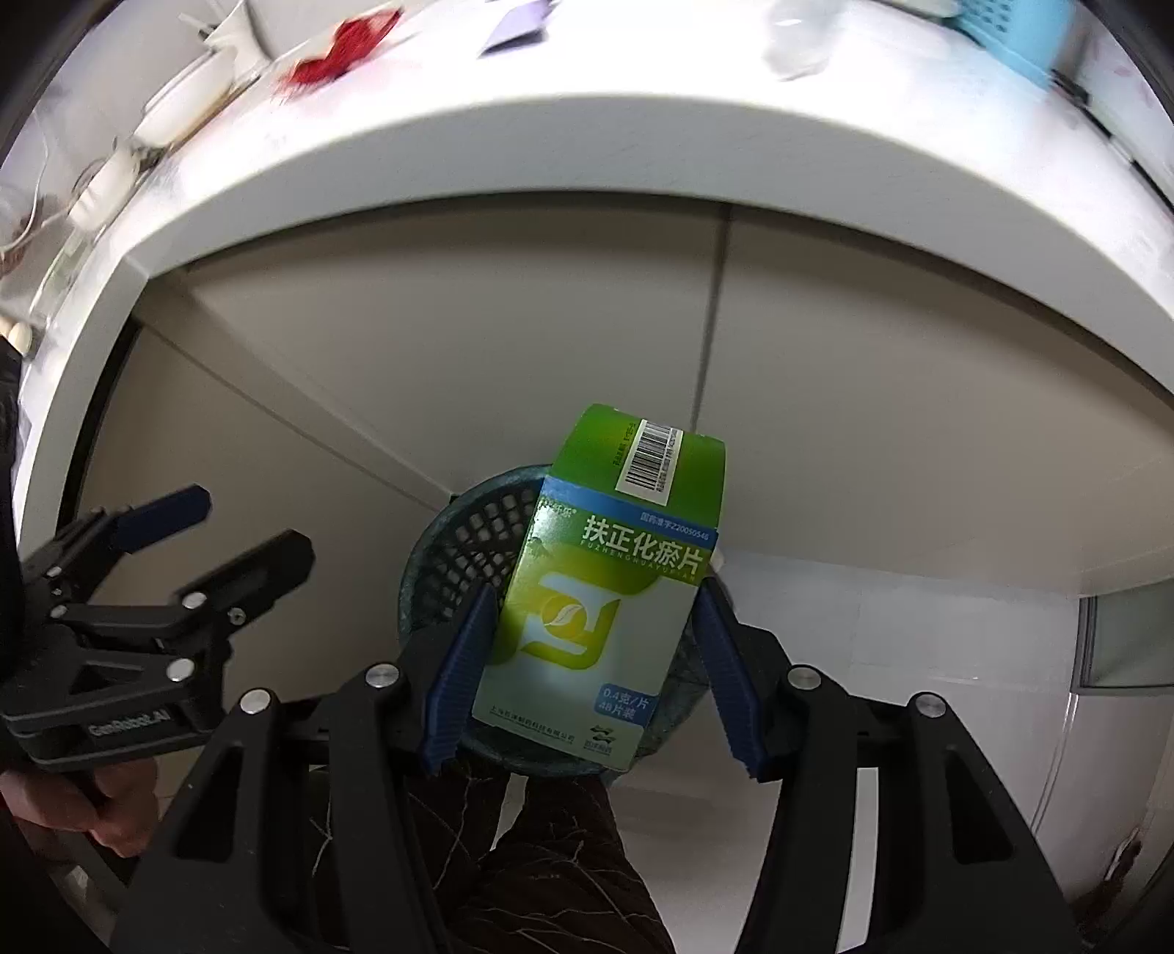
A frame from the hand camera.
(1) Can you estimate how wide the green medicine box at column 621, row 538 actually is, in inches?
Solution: About 1.8 inches.
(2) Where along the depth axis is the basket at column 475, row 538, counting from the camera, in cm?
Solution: About 44.2 centimeters.
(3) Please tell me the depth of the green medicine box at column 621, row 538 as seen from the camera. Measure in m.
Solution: About 0.114 meters.
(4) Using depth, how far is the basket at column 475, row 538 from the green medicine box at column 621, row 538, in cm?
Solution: About 35.6 centimeters.
